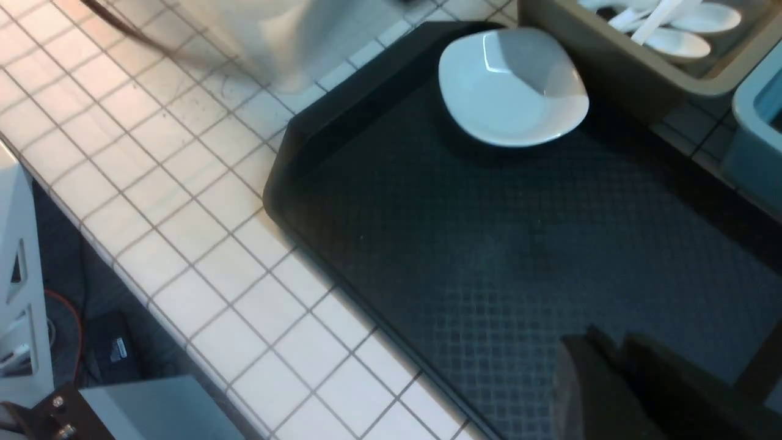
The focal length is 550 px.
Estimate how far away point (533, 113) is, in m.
0.514
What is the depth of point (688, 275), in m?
0.463
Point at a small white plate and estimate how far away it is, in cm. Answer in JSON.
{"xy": [511, 86], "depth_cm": 52.9}
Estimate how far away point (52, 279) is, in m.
1.204
